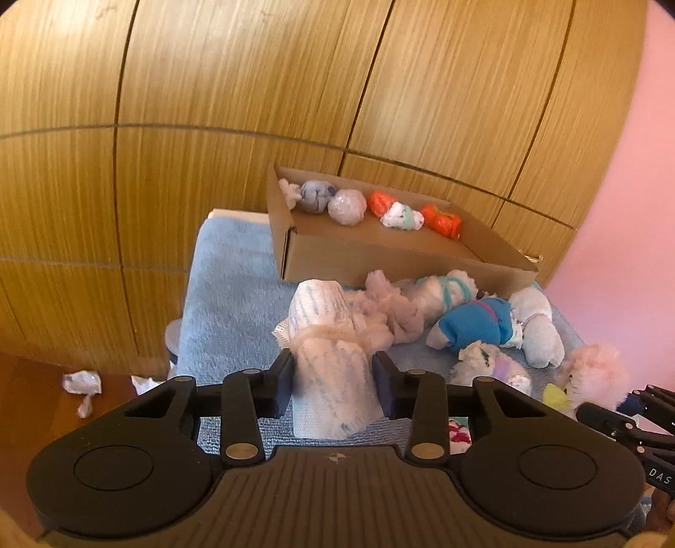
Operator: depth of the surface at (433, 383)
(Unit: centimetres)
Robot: 9.0 cm
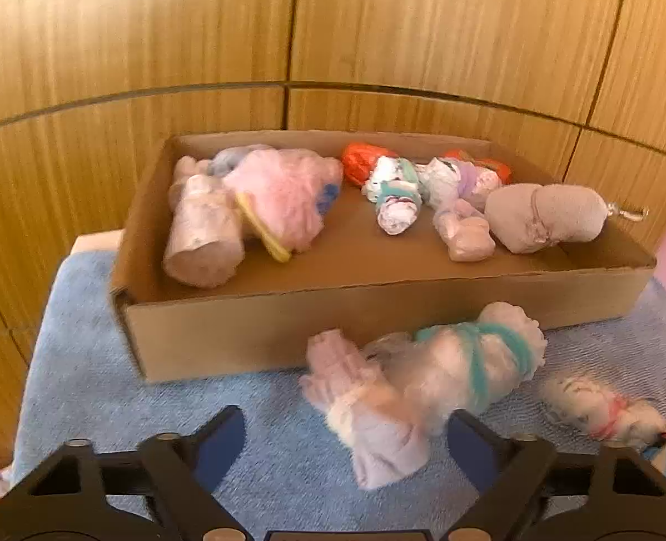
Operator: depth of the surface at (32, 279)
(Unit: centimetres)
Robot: 36.8 cm
